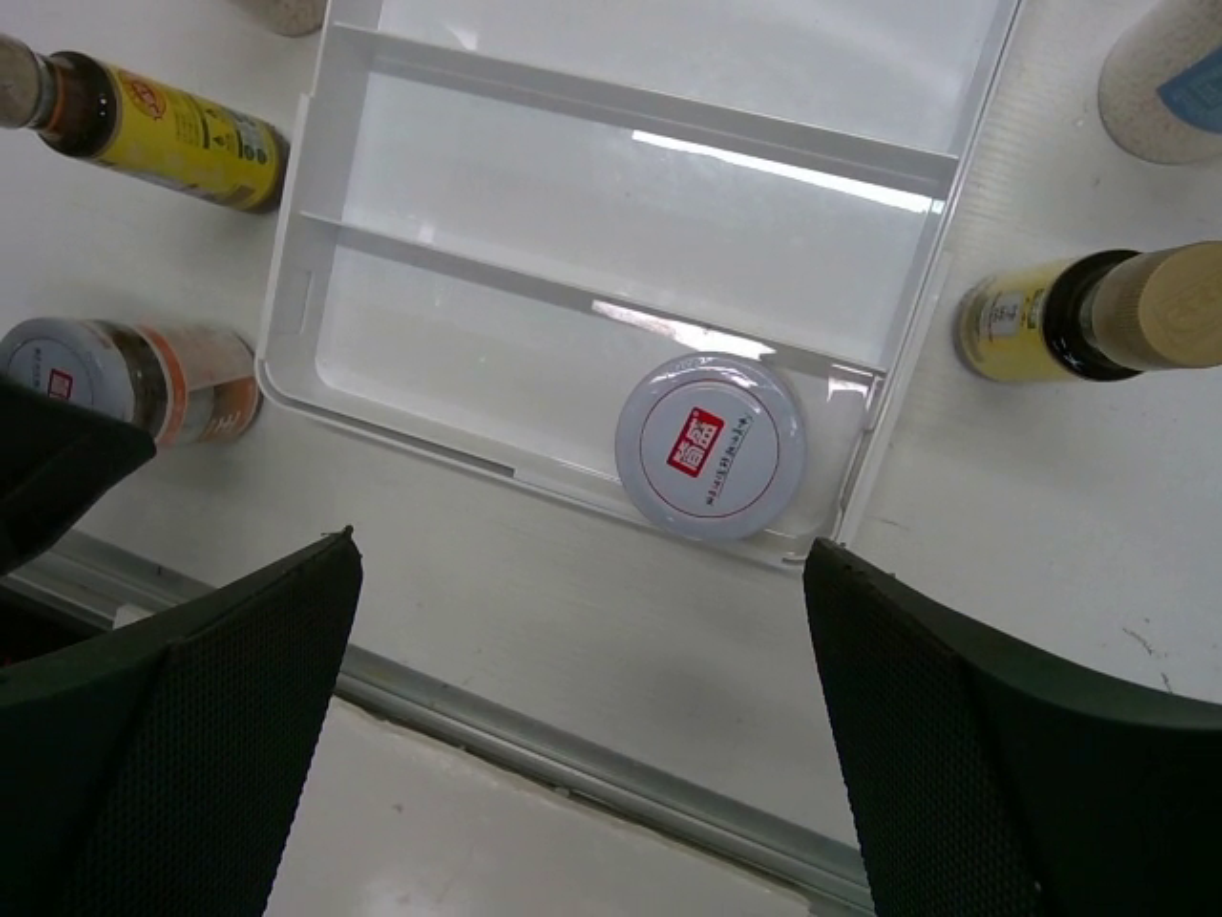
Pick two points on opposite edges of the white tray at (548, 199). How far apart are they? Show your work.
Actual size: about 27.1 cm
Edges: (301, 115), (933, 292)
Size in pixels = sqrt((933 - 301)^2 + (292 - 115)^2) = 656 px
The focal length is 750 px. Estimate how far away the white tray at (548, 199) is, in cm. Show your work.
Distance from the camera = focal length * actual size / size in pixels = 750 * 27.1 / 656 = 31.0 cm
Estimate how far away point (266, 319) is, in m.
0.336
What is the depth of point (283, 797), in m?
0.116
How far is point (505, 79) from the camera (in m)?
0.331
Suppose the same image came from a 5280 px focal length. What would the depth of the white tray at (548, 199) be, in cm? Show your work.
Distance from the camera = focal length * actual size / size in pixels = 5280 * 27.1 / 656 = 218.1 cm
